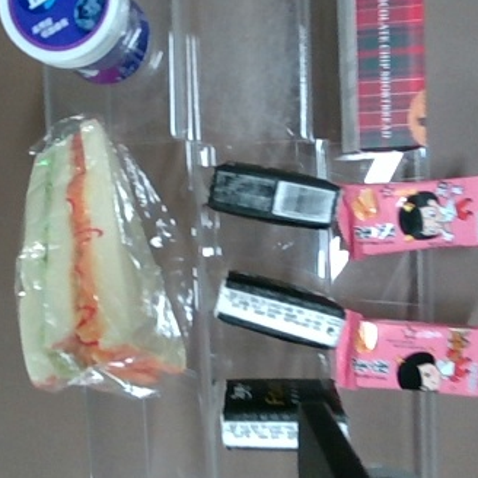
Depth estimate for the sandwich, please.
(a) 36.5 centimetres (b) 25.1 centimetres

(b)

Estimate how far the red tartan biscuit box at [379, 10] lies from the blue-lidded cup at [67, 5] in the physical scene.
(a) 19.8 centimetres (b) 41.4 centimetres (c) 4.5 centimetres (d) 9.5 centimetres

(a)

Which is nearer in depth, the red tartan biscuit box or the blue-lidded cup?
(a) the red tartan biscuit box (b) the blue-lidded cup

(b)

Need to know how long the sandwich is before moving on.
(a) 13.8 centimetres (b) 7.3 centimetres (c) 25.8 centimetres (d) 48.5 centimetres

(a)

